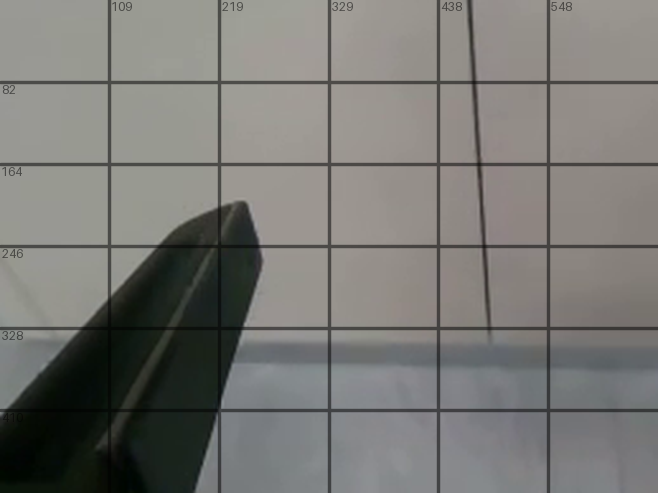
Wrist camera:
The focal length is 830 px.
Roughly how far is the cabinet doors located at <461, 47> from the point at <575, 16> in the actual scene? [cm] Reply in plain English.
As the crow flies, the cabinet doors located at <461, 47> to the point at <575, 16> is 7.1 centimetres.

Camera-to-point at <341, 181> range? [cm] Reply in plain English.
The point at <341, 181> is at a depth of 60.2 centimetres.

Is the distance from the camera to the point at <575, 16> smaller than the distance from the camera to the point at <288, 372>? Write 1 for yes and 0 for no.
1

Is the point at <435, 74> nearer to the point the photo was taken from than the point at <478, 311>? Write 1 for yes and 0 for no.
1

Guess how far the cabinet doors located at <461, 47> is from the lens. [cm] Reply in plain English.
Looking through the camera, the cabinet doors located at <461, 47> are about 49.3 centimetres away.

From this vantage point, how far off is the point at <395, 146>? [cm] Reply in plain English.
Measured from the camera, the point at <395, 146> is 56.6 centimetres away.

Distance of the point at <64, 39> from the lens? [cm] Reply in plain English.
The depth of the point at <64, 39> is 54.9 centimetres.

